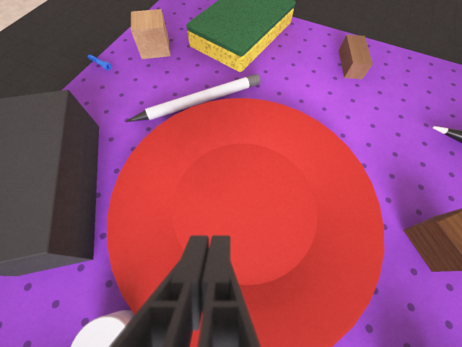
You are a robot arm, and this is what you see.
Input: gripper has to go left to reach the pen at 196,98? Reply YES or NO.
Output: YES
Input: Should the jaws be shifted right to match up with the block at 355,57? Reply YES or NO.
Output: YES
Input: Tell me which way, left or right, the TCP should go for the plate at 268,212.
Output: right
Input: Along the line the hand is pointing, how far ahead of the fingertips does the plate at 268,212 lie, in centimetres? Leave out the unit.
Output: 5.9
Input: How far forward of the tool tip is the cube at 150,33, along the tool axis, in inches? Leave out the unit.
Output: 5.3
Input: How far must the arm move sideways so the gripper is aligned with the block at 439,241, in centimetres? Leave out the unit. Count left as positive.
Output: -13.9
